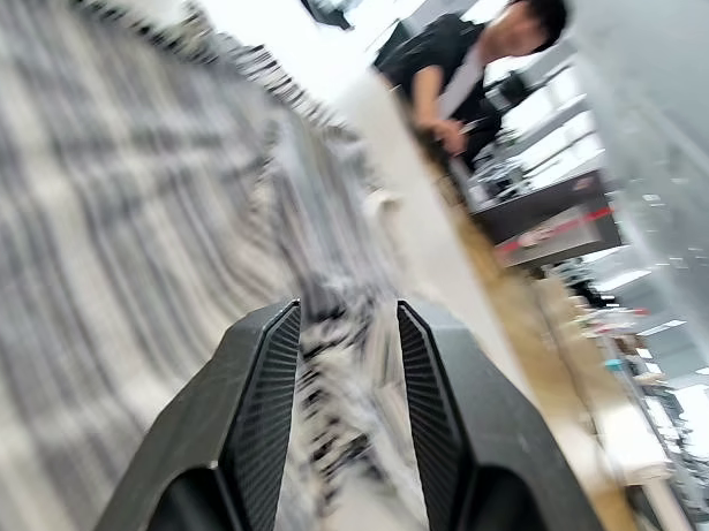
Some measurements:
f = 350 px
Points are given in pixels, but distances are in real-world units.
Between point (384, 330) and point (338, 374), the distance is 69 mm.
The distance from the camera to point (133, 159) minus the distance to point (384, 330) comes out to -83 mm.
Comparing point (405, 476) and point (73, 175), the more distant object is point (405, 476).
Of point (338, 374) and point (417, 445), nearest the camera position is point (417, 445).
